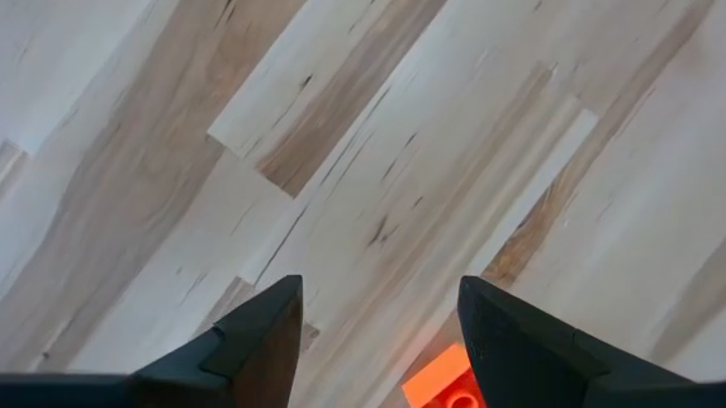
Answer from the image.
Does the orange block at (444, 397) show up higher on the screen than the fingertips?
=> no
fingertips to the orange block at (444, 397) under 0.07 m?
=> no
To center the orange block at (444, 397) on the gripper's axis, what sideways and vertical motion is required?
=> right 0.029 m / down 0.071 m
